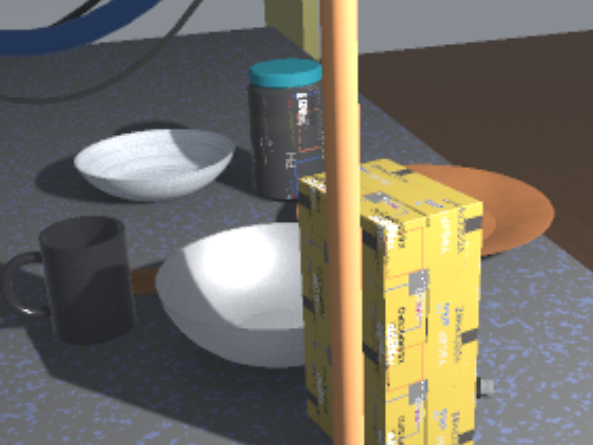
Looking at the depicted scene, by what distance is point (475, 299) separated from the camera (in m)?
0.51

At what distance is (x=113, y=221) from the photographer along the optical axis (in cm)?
72.3

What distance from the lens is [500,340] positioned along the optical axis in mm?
686

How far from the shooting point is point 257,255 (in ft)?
2.50

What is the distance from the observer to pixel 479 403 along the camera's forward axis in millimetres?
610

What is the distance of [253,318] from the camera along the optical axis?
723 mm

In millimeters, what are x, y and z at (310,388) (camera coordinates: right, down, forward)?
(9, 111, 591)

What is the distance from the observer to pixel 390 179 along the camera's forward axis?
53.0 cm

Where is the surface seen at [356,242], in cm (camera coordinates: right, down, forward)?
(2.6, 0.9, 38.9)

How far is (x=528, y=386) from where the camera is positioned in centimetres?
62.7

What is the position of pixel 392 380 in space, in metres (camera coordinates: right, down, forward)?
(0.054, 0.089, 0.501)

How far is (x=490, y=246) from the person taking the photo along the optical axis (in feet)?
2.66
